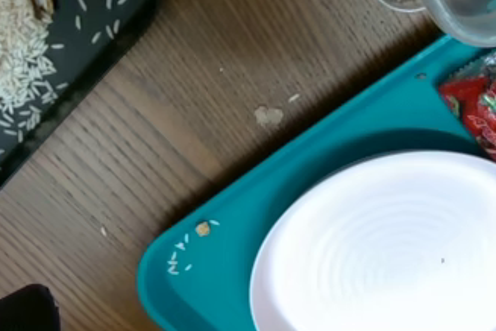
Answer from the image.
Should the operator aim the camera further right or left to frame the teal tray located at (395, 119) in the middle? right
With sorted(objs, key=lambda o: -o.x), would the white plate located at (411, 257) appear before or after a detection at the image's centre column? before
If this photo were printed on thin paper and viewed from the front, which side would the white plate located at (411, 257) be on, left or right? right
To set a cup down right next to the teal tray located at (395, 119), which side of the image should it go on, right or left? right
